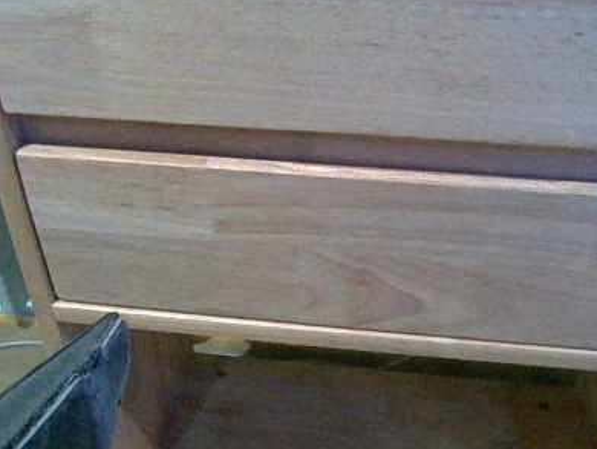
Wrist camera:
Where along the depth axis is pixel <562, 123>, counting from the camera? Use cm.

35.0

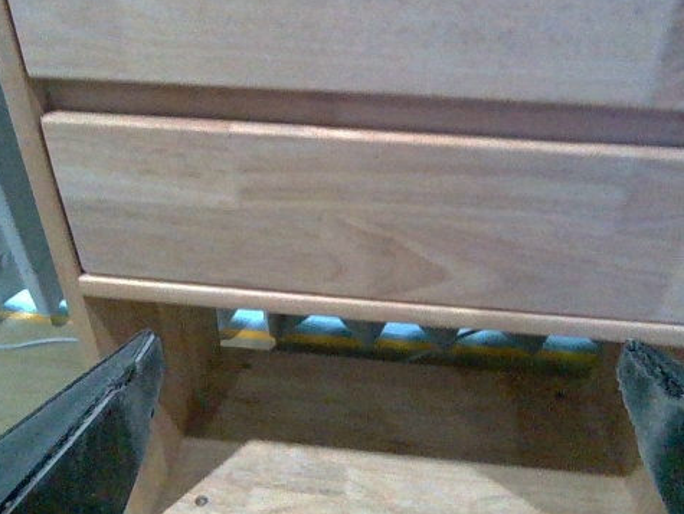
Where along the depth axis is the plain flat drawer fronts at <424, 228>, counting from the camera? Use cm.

39.7

